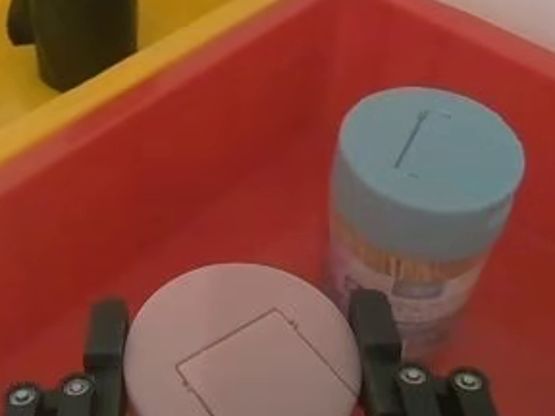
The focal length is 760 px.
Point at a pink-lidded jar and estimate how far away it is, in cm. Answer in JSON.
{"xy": [241, 370], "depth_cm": 15.6}
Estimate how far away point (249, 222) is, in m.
0.287
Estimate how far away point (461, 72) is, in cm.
26.9
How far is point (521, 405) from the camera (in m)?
0.234
